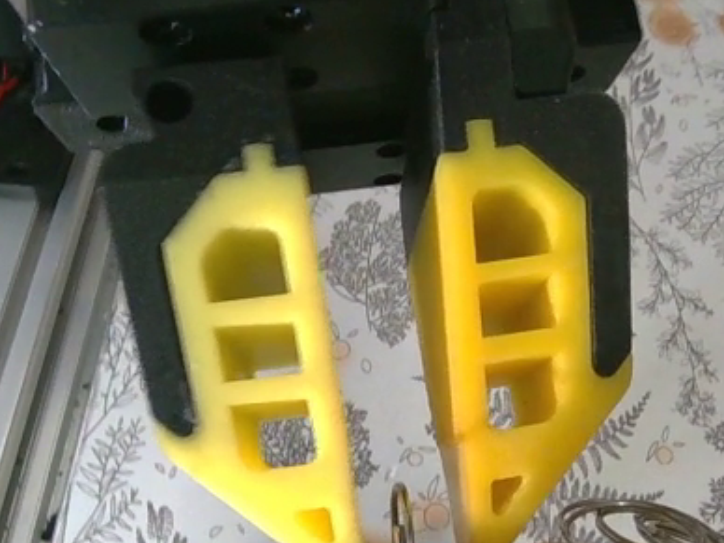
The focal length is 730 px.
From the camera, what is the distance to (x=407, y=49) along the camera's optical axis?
0.364 ft

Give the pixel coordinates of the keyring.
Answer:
[402,514]

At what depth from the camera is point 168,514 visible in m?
0.281

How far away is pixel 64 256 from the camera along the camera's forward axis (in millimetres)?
341

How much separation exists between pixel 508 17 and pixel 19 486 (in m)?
0.274

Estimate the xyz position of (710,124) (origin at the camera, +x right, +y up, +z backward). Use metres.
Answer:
(0.187, 0.079, -0.386)

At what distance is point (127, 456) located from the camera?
0.292 m

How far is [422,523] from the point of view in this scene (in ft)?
0.920

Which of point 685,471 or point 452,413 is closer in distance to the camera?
point 452,413

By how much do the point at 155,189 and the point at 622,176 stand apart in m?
0.064

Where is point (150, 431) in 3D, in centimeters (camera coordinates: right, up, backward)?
(-8.6, -6.6, -29.8)

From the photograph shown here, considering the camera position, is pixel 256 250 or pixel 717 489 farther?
pixel 717 489

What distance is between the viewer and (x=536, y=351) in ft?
0.336

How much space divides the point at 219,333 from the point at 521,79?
54 millimetres

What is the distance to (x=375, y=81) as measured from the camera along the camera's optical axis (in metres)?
0.118

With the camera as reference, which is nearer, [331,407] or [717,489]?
[331,407]

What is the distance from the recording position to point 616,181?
0.333ft
